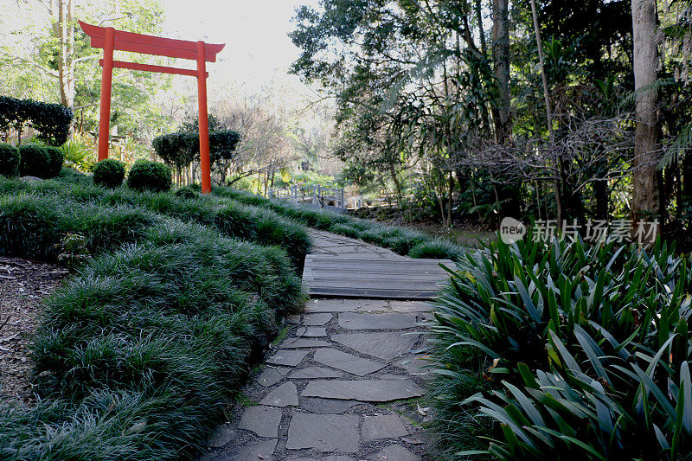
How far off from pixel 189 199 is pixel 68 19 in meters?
10.9

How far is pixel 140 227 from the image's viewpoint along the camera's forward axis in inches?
128

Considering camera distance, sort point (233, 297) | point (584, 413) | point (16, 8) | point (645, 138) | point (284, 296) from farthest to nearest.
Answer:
point (16, 8)
point (645, 138)
point (284, 296)
point (233, 297)
point (584, 413)

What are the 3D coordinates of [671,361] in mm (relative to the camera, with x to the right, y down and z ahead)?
(1008, 407, 1322)

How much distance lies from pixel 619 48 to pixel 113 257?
7.87 meters

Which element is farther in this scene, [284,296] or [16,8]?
[16,8]

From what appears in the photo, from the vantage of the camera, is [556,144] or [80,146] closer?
[556,144]

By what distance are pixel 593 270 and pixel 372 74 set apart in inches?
304

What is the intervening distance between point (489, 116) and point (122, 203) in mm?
6161

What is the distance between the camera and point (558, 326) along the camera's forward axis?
61.0 inches

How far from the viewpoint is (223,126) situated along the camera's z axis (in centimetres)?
1223

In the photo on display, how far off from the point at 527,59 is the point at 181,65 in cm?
2203

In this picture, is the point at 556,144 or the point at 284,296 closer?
the point at 284,296

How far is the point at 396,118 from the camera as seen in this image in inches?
328

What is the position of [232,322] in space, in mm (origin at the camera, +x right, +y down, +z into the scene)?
(-602, 485, 2262)

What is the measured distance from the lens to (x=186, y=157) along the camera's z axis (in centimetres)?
880

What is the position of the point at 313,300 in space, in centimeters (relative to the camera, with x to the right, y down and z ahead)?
(-26, 57, 345)

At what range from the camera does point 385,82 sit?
9133mm

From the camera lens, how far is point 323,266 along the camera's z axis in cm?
417

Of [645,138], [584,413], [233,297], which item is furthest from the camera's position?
[645,138]

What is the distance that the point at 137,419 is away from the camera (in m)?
1.45

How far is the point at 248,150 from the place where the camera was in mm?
15031

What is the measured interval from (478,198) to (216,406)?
278 inches
